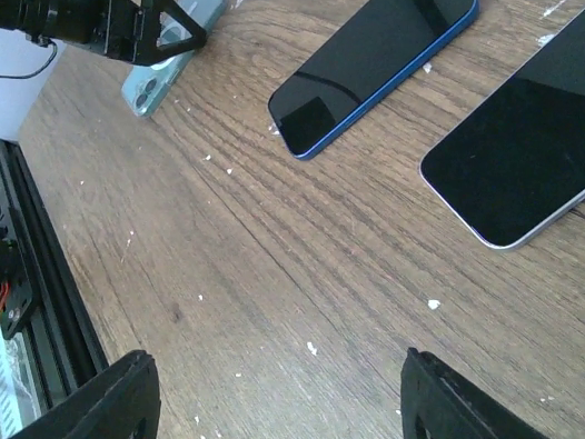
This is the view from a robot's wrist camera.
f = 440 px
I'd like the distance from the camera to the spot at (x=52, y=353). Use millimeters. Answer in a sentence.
Relative to the camera, the spot at (x=52, y=353) sits at a depth of 426 millimeters.

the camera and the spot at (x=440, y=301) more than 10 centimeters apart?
yes

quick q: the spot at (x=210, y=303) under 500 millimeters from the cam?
yes

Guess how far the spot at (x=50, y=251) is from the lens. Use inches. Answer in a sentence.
The spot at (x=50, y=251) appears at a camera distance of 19.5 inches.

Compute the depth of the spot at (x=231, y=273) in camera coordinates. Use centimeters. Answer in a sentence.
The estimated depth of the spot at (x=231, y=273) from the camera is 31.7 centimeters.

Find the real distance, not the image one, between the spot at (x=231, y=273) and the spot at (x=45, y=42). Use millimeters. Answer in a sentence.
The estimated distance from the spot at (x=45, y=42) to the spot at (x=231, y=273) is 257 millimeters.

